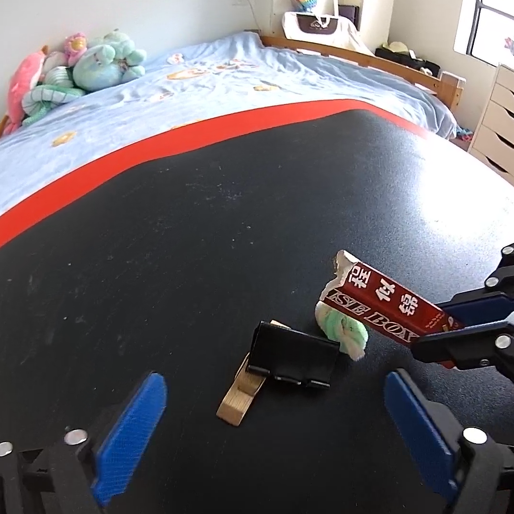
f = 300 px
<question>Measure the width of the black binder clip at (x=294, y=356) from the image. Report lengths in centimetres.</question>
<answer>2.5 centimetres</answer>
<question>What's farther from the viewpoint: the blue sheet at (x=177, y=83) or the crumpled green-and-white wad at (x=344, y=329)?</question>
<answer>the blue sheet</answer>
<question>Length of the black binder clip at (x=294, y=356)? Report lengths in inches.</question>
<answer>1.7 inches</answer>
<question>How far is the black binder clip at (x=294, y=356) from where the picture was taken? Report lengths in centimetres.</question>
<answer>13.5 centimetres</answer>
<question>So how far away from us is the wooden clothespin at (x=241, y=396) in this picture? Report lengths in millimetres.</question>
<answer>132 millimetres</answer>
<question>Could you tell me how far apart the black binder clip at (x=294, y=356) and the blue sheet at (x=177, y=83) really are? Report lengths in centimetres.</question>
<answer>94.6 centimetres</answer>
